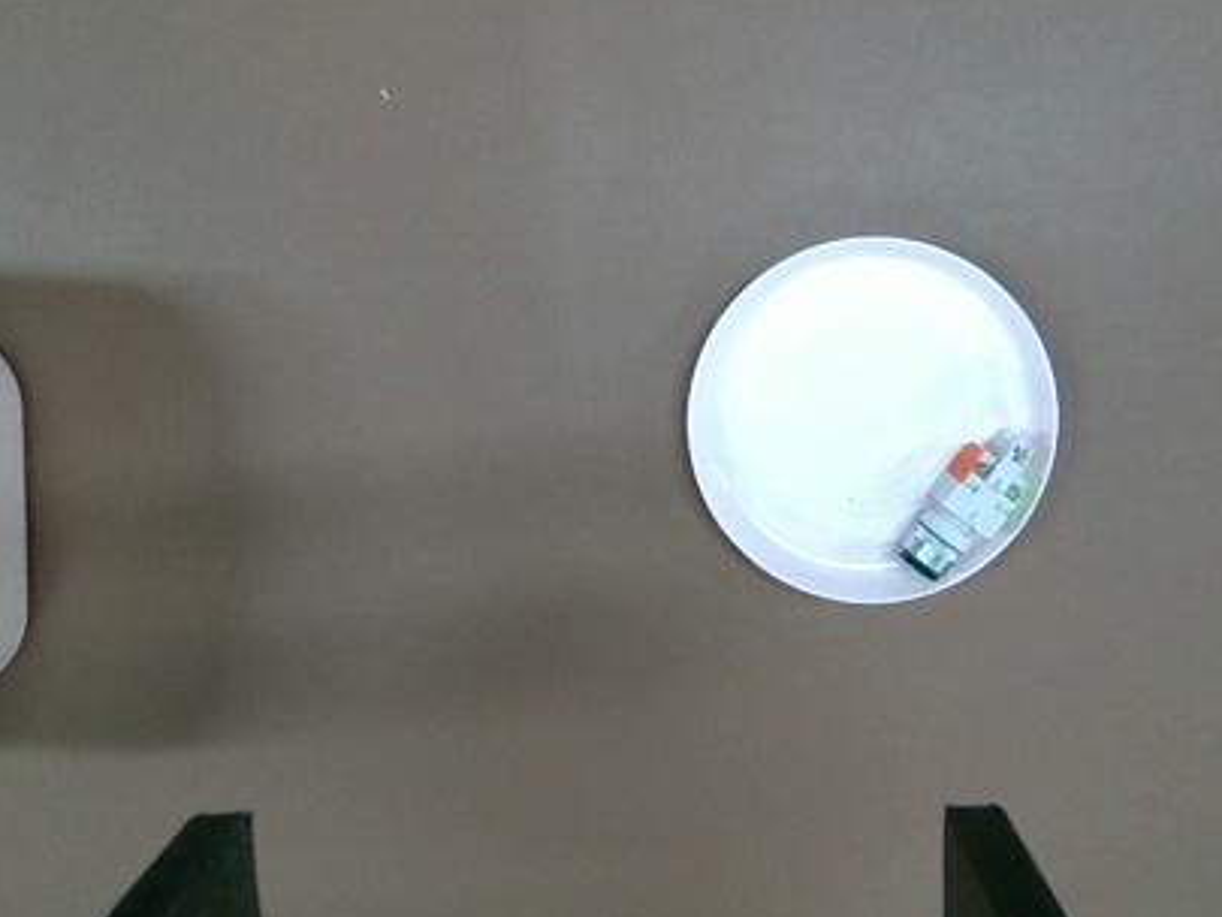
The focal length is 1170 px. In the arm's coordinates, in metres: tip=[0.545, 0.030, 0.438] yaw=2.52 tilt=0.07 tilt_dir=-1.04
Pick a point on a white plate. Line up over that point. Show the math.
White plate: at (834, 402)
Going straight down, the gripper lands at: (702, 450)
Offset right in the image: about 0.067 m
Offset up in the image: about 0.023 m
Image right, in the arm's axes = (cos(yaw), sin(yaw)) = (cos(2.52), sin(2.52)) = (-0.813, 0.582)
Image up, in the arm's axes = (-sin(yaw), cos(yaw)) = (-0.582, -0.813)
Move = offset right * image right + offset up * image up = 0.067 * (-0.813, 0.582) + 0.023 * (-0.582, -0.813) = (-0.068, 0.020) m
Goal = tip + move = (0.545, 0.030) + (-0.068, 0.020) = (0.477, 0.050) m
Length of the move = sqrt((-0.068)^2 + 0.020^2) = 0.071 m
Lined up before the move (within 0.02 m)? 0.071 >= 0.02, so no
